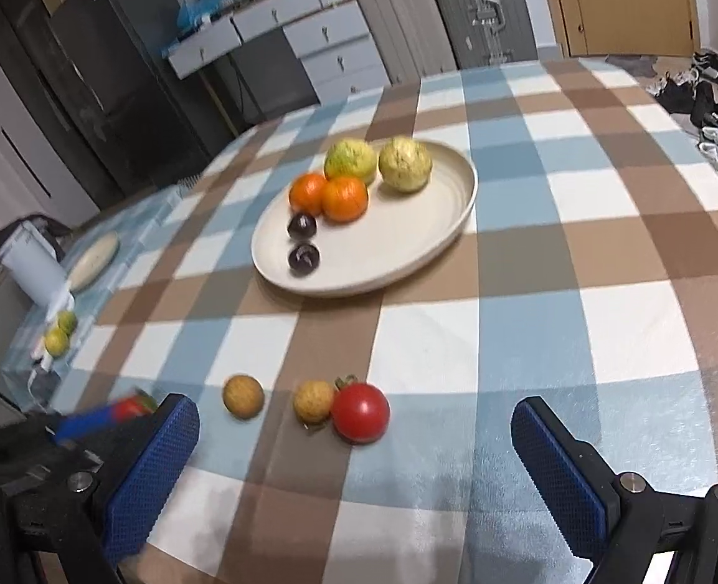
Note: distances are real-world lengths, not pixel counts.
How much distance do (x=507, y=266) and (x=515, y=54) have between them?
1.613m

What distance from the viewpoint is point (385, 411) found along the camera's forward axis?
20.2cm

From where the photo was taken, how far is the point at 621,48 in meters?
1.636

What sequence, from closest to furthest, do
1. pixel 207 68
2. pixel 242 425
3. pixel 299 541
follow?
pixel 299 541, pixel 242 425, pixel 207 68

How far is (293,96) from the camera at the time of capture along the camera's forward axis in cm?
230.9

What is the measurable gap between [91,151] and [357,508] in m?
3.370

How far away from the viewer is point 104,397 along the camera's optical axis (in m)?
0.331

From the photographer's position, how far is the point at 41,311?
35.58 inches

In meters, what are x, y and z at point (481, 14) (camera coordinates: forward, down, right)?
(1.253, -1.180, 0.526)

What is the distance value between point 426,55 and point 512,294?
1.615 m

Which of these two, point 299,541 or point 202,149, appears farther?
point 202,149

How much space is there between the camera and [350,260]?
0.320 m

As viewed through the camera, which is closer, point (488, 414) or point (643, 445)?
point (643, 445)

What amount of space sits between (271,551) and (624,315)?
0.255 metres

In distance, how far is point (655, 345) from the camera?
174mm

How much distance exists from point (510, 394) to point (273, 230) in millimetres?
272

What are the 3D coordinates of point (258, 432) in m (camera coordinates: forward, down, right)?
(0.241, 0.095, -0.068)

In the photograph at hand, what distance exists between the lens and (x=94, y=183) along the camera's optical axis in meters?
2.714

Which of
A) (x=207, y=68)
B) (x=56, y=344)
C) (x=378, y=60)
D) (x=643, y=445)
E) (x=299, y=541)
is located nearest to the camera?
(x=643, y=445)

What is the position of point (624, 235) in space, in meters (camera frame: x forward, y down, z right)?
(0.231, -0.042, 0.197)

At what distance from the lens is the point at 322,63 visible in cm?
160.7

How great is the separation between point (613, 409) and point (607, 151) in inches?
10.35

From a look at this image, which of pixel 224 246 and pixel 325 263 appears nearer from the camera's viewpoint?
pixel 325 263
